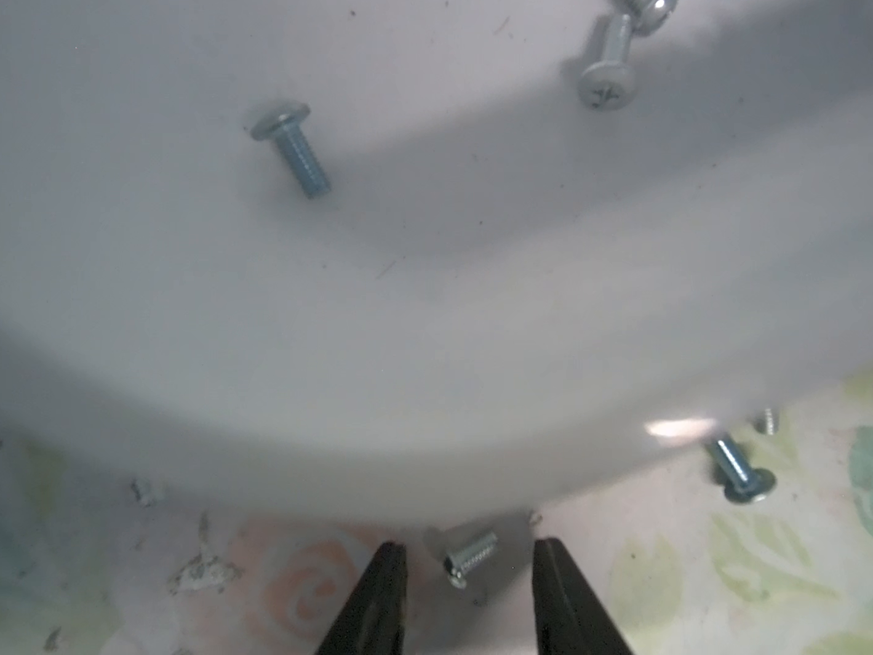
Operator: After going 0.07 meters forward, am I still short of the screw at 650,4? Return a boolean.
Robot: false
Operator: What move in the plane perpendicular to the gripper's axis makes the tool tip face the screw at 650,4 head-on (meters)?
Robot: I'd say 0.038 meters right and 0.103 meters up.
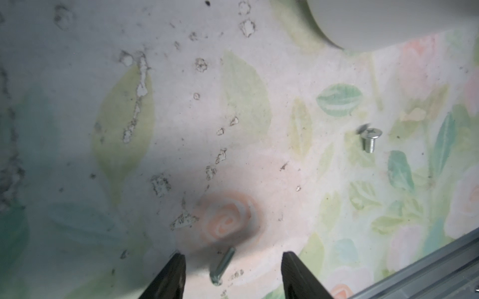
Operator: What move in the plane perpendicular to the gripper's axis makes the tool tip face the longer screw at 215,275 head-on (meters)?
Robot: I'd say 0.013 meters left and 0.026 meters down.
